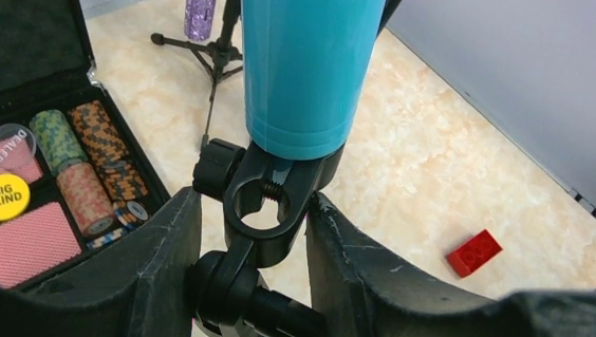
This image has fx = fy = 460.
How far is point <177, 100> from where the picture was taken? 589 mm
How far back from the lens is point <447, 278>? 578 mm
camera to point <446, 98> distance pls 738 mm
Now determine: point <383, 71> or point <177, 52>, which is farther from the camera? point <383, 71>
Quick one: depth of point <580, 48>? 668 mm
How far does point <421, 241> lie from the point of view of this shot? 593 mm
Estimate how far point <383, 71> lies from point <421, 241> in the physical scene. 280 mm
